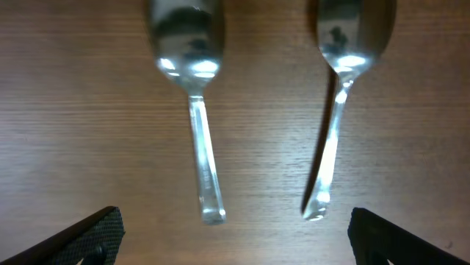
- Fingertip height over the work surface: 8.1 cm
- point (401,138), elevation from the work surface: 0.0 cm
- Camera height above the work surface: 15.0 cm
